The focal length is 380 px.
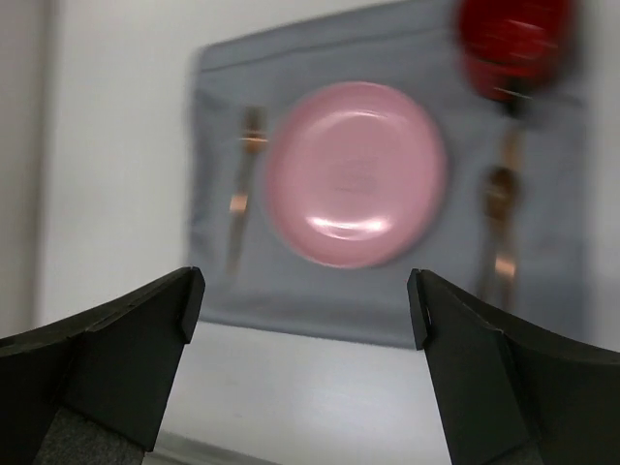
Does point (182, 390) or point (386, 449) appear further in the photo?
point (182, 390)

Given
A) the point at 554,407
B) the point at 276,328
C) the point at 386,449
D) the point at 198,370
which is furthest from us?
the point at 198,370

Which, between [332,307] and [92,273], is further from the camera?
[92,273]

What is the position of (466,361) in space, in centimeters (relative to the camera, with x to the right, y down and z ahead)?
(3.8, 3.4, 9.8)

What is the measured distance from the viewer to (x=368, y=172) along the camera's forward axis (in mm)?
418

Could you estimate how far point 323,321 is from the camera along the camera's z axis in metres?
0.426

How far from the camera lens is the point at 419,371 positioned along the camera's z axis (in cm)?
38.7

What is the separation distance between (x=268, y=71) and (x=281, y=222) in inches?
7.66

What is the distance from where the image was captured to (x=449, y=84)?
0.393 metres

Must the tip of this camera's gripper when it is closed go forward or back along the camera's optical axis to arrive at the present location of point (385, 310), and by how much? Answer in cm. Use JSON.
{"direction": "forward", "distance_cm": 25.3}

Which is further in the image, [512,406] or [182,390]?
[182,390]

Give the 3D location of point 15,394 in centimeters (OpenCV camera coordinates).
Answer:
(-5.1, 2.8, 6.3)

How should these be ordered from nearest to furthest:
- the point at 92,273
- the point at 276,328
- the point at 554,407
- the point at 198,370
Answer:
the point at 554,407, the point at 276,328, the point at 198,370, the point at 92,273

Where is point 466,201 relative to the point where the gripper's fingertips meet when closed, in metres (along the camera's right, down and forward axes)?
(0.154, -0.047, 0.230)

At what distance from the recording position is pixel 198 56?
0.528m

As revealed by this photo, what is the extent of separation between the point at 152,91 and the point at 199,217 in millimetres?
217

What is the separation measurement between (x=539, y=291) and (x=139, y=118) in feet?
1.859

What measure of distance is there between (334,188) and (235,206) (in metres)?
0.135

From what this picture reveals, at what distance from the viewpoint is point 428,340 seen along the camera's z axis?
131 millimetres

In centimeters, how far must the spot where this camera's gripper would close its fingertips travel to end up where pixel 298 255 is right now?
29.5

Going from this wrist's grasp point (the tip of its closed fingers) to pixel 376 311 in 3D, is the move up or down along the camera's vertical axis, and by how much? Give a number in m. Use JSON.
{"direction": "down", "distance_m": 0.068}

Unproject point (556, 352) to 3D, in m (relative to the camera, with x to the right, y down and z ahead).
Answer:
(0.045, 0.023, 0.071)

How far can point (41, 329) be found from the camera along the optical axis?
0.088m

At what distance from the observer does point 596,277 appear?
332mm

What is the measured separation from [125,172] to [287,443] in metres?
0.443

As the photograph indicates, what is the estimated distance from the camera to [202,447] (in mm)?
486

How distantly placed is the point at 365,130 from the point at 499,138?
0.137m
